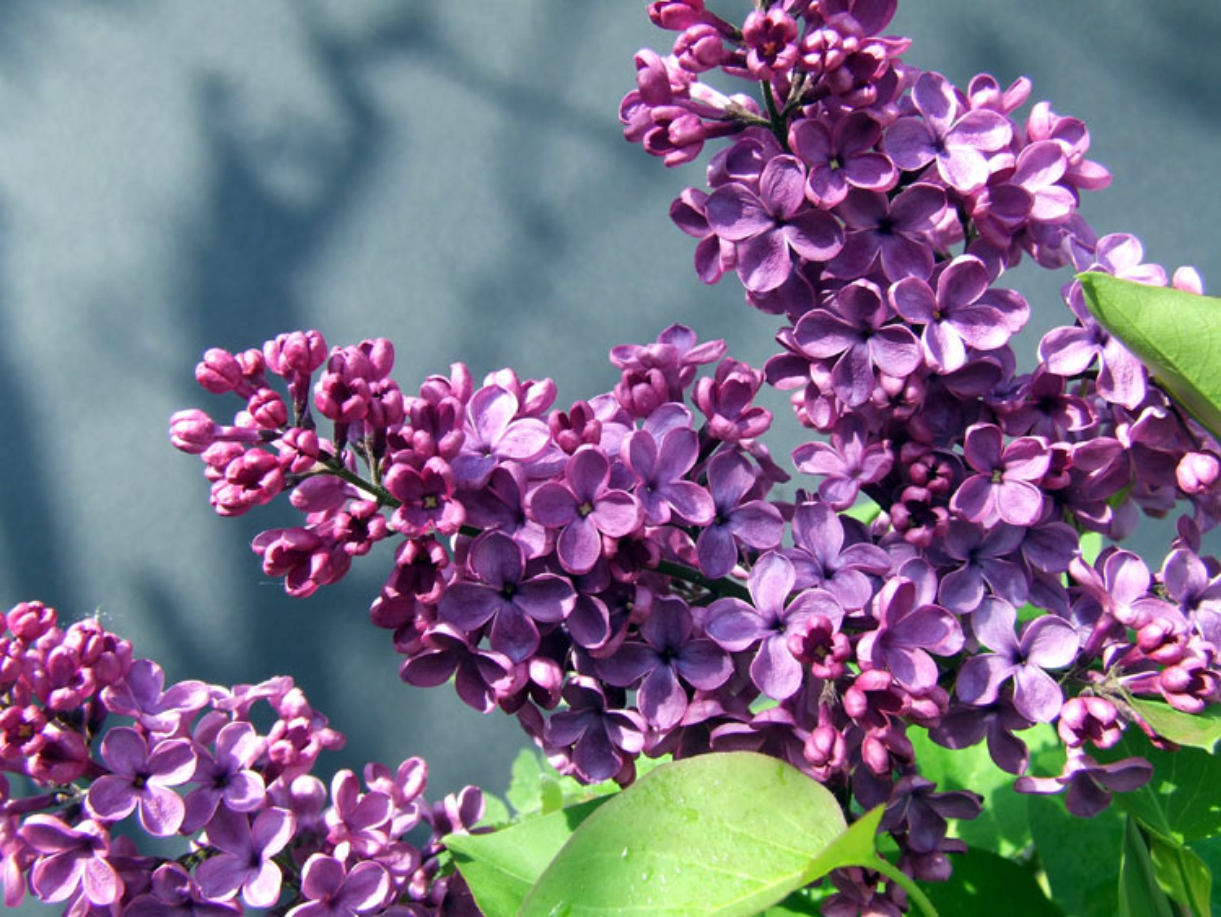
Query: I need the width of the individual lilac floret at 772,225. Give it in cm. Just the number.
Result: 1.8
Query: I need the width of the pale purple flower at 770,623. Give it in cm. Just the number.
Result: 1.8
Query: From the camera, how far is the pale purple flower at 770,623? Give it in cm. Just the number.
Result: 25.1
